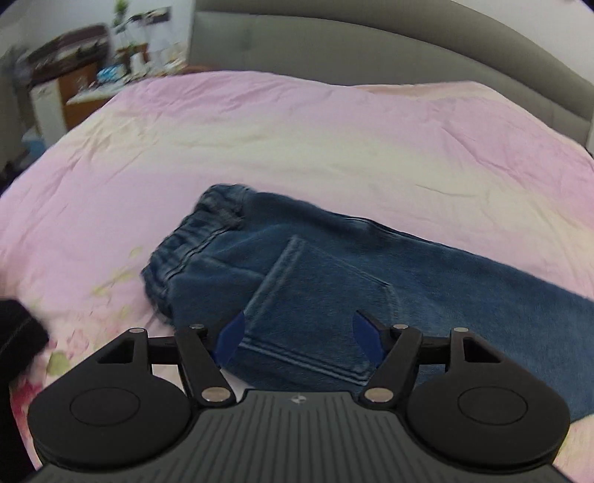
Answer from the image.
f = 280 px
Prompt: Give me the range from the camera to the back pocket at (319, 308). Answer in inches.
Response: Looks like 9in.

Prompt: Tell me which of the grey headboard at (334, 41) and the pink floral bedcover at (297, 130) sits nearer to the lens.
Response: I'd say the pink floral bedcover.

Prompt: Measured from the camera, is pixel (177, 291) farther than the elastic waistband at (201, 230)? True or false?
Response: False

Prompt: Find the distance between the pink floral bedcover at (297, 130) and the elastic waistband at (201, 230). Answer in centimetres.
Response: Around 34cm, point to point.

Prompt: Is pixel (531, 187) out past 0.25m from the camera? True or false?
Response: True

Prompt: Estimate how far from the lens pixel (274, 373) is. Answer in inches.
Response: Approximately 8in.

